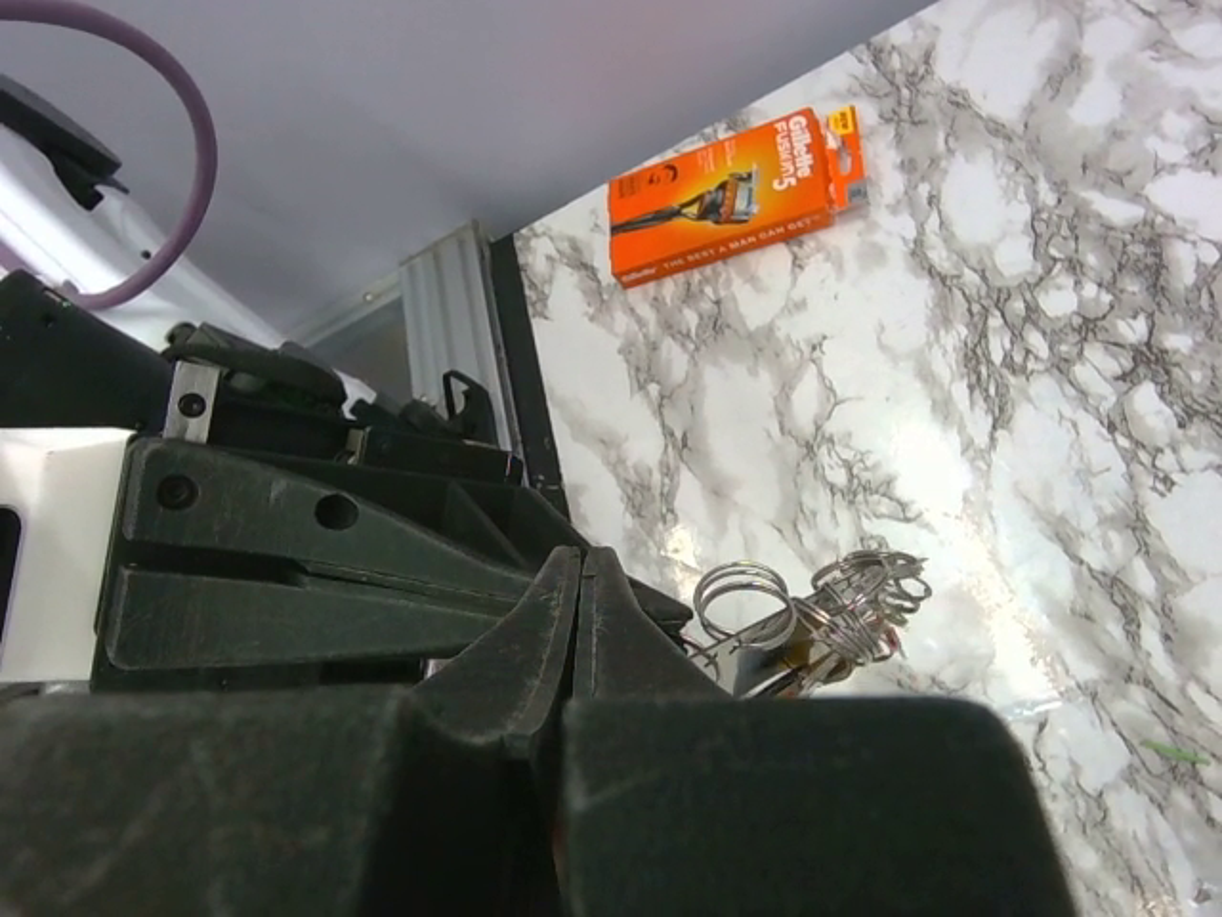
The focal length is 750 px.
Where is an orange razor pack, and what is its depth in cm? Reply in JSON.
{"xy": [774, 182], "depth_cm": 57.2}
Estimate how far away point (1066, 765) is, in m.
0.382
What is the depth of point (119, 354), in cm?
22.9
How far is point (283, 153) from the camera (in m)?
0.637
